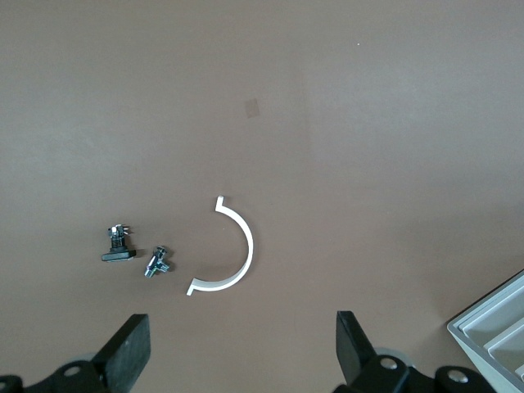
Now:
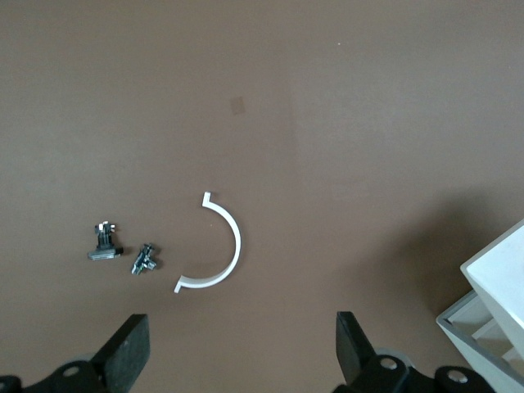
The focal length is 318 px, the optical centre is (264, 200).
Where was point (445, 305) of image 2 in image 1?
[457, 312]
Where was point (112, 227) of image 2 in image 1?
[125, 229]
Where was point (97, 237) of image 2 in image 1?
[111, 239]
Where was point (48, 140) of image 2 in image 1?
[61, 142]
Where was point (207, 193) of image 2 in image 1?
[220, 197]
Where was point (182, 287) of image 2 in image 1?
[194, 290]
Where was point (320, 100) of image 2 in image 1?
[337, 103]
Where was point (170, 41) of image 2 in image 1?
[183, 41]
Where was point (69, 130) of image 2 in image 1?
[81, 132]
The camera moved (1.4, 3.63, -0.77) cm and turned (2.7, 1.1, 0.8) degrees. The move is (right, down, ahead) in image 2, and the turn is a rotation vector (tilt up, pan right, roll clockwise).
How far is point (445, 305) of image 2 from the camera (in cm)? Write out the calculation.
In image 1: (457, 312)
Lens distortion: small
Corrected for the turn = (457, 312) rotated by (-2.7, -1.1, -0.8) degrees = (454, 325)
Disparity in y = 325 − 305 = 20 px
Pixels from centre = 325 − 200 = 125 px
Depth = (focal length × move down − pixels from centre × move ahead) ÷ disparity = (318 × 3.63 − 125 × (-0.77)) ÷ 20 = (1154.34 − (-96.25)) ÷ 20 = 1250.59 ÷ 20 = 62.5 cm
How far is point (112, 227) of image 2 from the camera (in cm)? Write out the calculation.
In image 1: (125, 229)
Lens distortion: small
Corrected for the turn = (125, 229) rotated by (-2.7, -1.1, -0.8) degrees = (117, 247)
Disparity in y = 247 − 227 = 20 px
Pixels from centre = 247 − 200 = 47 px
Depth = (focal length × move down − pixels from centre × move ahead) ÷ disparity = (318 × 3.63 − 47 × (-0.77)) ÷ 20 = (1154.34 − (-36.19)) ÷ 20 = 1190.53 ÷ 20 = 59.5 cm
